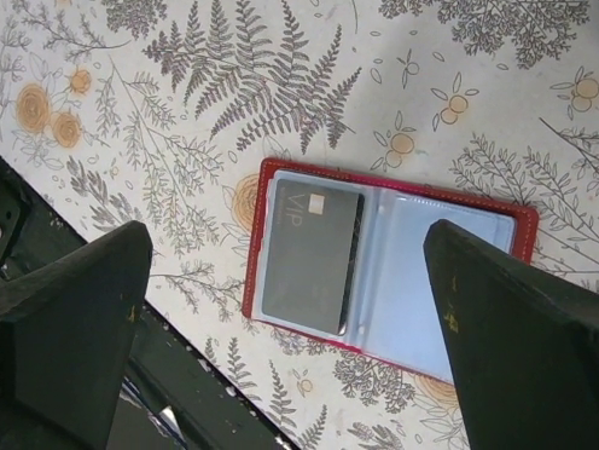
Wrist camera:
lateral offset of the card holder at pixel (376, 317) from the gripper fingers? Use inches. Answer: The side-to-side move that centers the gripper on the card holder at pixel (376, 317) is 2 in right.
Sideways adjustment for the red cover at pixel (524, 214)? Use inches. Answer: I need to move sideways to line up with the red cover at pixel (524, 214), and the move is 5 in right.
Compute the distance along the gripper's forward axis from the finger tips to the red cover at pixel (524, 214). Use inches. Answer: The remaining forward travel before the fingers are even with the red cover at pixel (524, 214) is 3 in.
Side of the dark VIP credit card at pixel (315, 213) with respect to the end effector: left or right? Answer: Compared with the jaws, the dark VIP credit card at pixel (315, 213) is off to the right.
